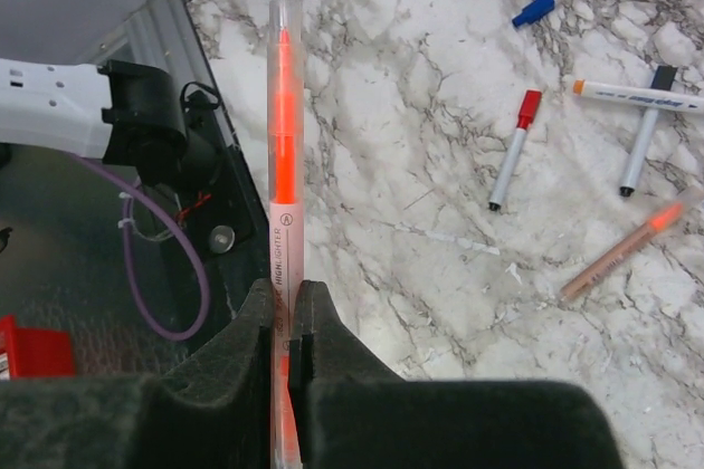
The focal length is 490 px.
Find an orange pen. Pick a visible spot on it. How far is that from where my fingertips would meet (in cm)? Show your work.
Where the fingertips would meet: at (292, 288), depth ≈ 14.9 cm
Orange pen: at (668, 214), depth ≈ 33.9 cm
Forward = object depth − fingertip depth = 33.9 − 14.9 = 19.0 cm
Right of the fingertips ≈ 25.7 cm
Down from the fingertips ≈ -2.8 cm
Total distance = √(forward² + right² + down²) = √(19.0² + 25.7² + (-2.8)²) = 32.1 cm
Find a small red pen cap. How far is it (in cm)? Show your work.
Position in the image: (533, 96)
Opposite edges: (522, 129), (534, 91)
Span in pixels = √((534 − 522)² + (129 − 91)²) = 40 px
True span ≈ 3.3 cm
Depth = focal length × true span ÷ span in pixels = 490 × 3.3 ÷ 40 = 40.4 cm
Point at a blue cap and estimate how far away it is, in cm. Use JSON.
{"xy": [540, 7], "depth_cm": 41.4}
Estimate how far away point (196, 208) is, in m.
0.516
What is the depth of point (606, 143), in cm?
37.4
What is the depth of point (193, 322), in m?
0.483
